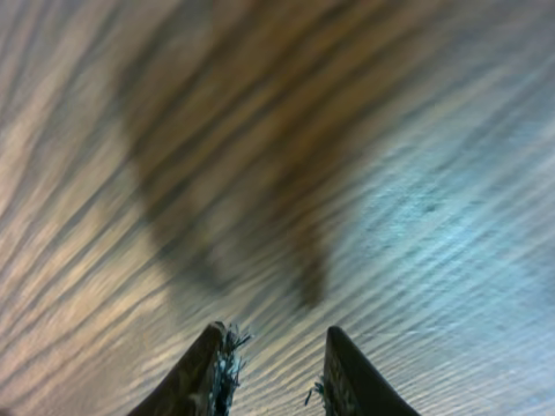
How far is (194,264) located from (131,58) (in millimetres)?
53

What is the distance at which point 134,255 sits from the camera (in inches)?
4.05

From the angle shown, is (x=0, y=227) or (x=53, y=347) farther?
(x=53, y=347)

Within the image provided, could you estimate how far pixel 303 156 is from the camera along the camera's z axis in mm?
82

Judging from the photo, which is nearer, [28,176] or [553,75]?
[553,75]

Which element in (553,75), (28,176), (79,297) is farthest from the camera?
(79,297)

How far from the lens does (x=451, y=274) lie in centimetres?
9.5

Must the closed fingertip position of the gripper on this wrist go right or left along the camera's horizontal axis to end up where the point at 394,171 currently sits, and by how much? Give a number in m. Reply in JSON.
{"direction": "right", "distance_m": 0.024}

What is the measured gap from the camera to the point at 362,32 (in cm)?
6.7

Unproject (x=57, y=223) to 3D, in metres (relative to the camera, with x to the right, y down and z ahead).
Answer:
(-0.058, 0.004, 0.099)

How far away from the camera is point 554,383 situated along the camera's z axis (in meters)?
0.114

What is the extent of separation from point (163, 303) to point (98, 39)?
73mm

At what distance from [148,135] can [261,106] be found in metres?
0.026

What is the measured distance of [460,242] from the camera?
0.089 m

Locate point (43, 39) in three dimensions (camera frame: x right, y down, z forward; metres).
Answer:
(-0.046, -0.033, 0.074)

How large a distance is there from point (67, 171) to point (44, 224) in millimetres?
20

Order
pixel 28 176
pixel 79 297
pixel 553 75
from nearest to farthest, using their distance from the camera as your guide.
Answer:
pixel 553 75, pixel 28 176, pixel 79 297

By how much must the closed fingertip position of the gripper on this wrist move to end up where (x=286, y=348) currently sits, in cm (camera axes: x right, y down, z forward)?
(0.1, 1.0, 2.3)

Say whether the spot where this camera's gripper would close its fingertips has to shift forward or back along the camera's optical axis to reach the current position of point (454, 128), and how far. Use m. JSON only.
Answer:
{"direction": "back", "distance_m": 0.020}

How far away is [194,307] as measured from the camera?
112mm

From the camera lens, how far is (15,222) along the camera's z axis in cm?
10.1

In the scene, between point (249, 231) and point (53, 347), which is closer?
point (249, 231)

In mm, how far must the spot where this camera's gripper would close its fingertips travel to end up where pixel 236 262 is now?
24

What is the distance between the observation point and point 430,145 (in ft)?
0.253

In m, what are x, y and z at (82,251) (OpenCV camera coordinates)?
(-0.054, 0.012, 0.104)

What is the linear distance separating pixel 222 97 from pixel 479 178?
0.188ft
